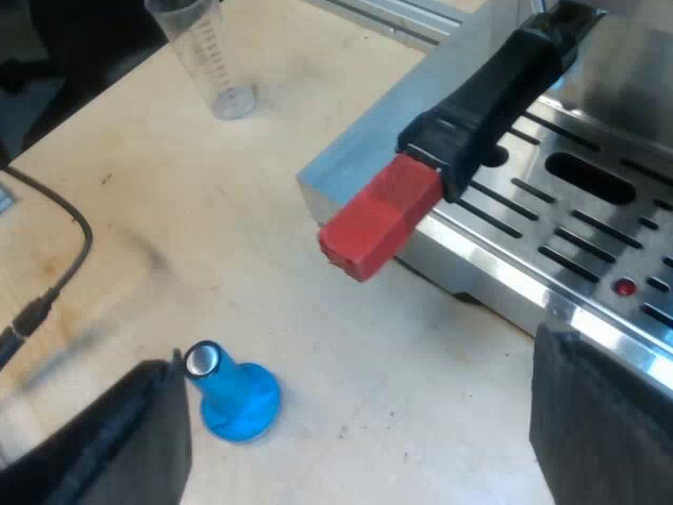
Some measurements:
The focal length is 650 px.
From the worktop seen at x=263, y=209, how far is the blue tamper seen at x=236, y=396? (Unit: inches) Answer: 6.7 in
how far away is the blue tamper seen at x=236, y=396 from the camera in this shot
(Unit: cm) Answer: 38.1 cm
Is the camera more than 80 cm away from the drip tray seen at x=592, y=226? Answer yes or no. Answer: no
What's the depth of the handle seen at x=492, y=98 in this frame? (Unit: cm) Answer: 26.7 cm
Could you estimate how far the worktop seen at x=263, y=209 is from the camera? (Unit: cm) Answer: 50.4 cm
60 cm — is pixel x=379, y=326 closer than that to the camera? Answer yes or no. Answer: yes
